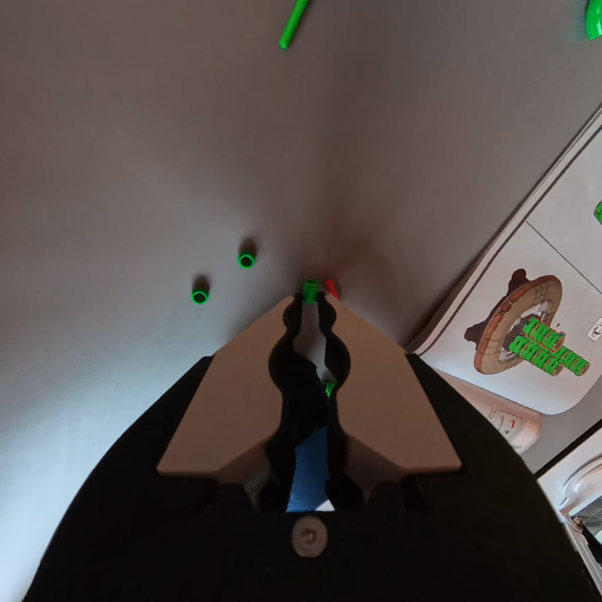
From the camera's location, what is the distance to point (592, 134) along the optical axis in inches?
5.73

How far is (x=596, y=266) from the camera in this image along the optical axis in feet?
0.608

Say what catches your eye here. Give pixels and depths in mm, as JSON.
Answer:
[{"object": "green rod", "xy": [303, 2], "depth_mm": 105}, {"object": "open instruction booklet", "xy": [565, 274], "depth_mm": 182}, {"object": "grey table", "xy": [107, 156], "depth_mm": 117}]

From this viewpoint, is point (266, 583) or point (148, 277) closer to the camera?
point (266, 583)

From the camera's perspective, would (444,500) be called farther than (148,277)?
No

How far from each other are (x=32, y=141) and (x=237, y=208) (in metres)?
0.068

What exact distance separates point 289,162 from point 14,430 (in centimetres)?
19.1

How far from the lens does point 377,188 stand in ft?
0.459

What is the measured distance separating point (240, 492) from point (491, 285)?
175 mm

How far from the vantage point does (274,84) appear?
0.117 m

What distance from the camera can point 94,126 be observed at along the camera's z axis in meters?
0.113

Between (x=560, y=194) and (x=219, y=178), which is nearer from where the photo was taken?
(x=219, y=178)

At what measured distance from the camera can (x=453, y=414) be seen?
72 millimetres

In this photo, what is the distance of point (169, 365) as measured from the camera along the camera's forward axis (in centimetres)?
16.1

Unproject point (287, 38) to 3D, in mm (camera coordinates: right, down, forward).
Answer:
(-4, -86, 109)

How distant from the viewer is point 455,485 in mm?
57

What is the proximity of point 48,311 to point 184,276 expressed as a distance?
59 mm

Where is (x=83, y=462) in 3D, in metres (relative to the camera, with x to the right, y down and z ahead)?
(-0.126, 0.096, 0.179)
